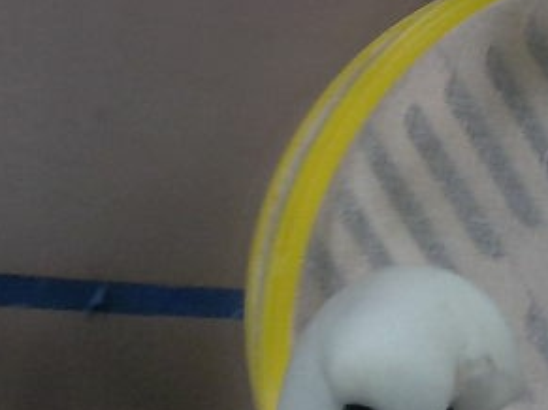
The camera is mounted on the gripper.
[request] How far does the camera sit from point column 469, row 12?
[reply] roughly 0.233 m
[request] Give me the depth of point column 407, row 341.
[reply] roughly 0.148 m
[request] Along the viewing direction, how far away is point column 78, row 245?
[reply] roughly 0.290 m
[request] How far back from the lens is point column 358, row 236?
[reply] roughly 0.272 m
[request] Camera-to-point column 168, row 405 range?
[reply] roughly 0.296 m
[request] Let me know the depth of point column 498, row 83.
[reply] roughly 0.270 m
